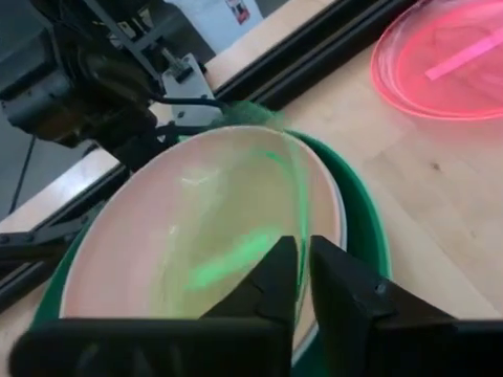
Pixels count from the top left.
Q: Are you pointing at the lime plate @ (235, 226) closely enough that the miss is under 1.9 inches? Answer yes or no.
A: No.
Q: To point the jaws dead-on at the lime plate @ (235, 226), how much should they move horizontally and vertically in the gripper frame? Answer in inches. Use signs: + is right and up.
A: (-1.3, -2.1)
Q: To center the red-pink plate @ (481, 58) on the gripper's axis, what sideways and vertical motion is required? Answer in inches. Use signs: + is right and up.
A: (5.6, 2.4)
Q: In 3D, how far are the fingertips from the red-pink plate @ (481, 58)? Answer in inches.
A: 8.9
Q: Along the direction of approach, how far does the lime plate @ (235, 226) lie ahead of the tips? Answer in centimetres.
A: 12.0
